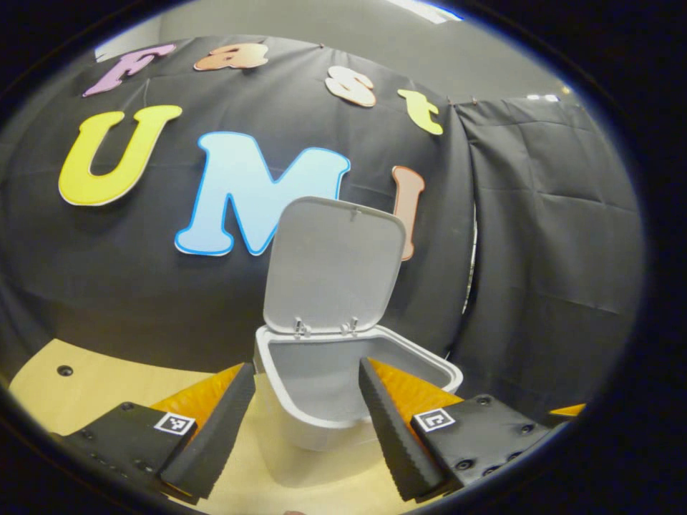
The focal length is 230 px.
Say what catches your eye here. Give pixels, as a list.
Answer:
- grey desktop bin (340, 390)

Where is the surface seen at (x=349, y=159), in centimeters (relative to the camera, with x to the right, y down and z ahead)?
(2.8, -32.2, 60.9)

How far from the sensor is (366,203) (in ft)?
2.122

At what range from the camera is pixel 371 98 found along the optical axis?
2.078ft

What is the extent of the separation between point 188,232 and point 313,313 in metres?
0.341

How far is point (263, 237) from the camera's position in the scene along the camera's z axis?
1.649 feet

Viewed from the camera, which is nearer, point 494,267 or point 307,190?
point 307,190

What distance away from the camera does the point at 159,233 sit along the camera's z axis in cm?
37.5

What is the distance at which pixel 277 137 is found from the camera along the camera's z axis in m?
0.487

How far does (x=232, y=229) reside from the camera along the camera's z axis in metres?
0.463

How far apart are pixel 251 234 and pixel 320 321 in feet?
0.959

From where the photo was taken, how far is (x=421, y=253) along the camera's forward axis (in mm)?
755

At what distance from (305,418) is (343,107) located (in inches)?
31.71

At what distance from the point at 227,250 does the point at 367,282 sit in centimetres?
32.2

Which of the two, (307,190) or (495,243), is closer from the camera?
(307,190)

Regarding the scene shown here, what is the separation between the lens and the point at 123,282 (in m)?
0.334

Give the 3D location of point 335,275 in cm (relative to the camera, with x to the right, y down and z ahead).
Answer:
(-1.1, 2.9, 31.5)

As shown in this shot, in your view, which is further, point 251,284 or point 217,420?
point 251,284
